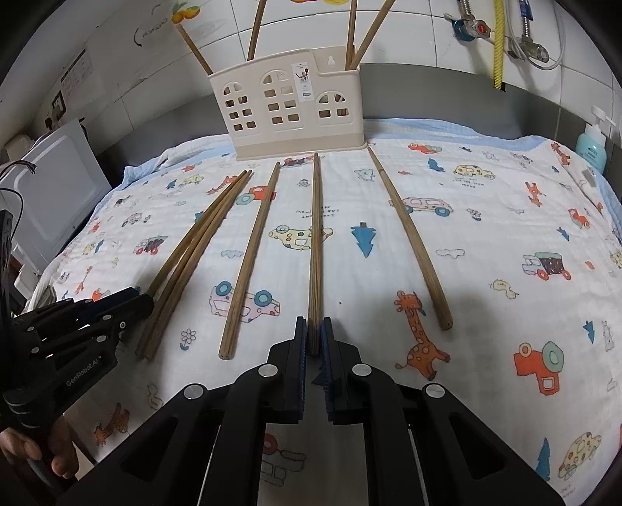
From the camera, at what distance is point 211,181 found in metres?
0.294

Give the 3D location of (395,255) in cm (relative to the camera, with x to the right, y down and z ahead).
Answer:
(5.7, -0.6, 15.5)

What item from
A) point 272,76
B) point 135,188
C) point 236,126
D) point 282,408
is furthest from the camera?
point 135,188

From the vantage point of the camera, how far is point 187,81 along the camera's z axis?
0.324 meters

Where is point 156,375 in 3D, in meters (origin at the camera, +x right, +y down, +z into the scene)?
(-0.102, 0.073, 0.123)

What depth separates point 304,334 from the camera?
110 mm

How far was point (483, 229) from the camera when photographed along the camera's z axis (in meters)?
0.156

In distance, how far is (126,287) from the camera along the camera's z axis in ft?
0.610

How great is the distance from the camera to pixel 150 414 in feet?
0.340

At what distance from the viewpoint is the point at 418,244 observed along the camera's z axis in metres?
0.156

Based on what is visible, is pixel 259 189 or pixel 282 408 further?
pixel 259 189

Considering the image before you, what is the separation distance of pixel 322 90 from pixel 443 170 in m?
0.168

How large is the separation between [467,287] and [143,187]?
0.526m

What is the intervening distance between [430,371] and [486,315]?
5.1cm

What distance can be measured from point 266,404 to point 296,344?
3.5 centimetres

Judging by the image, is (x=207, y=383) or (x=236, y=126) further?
(x=236, y=126)

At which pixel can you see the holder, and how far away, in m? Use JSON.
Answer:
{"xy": [288, 113], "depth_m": 0.256}

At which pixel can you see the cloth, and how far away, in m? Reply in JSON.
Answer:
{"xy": [486, 240], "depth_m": 0.148}

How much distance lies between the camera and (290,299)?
5.80 inches
